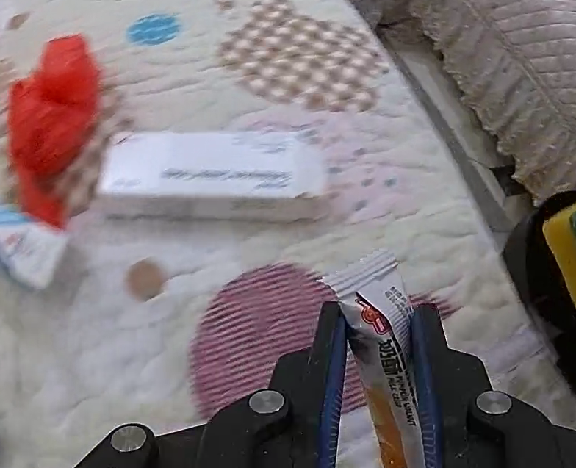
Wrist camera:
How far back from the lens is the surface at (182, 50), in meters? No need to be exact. Approx. 0.31 m
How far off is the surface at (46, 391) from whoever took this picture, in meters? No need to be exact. Approx. 0.19 m
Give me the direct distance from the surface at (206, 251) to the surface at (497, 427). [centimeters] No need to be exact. Approx. 19 cm
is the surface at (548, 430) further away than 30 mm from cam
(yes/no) Yes
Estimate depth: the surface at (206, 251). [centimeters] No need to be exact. Approx. 24 cm
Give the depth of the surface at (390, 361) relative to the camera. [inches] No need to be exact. Approx. 4 in
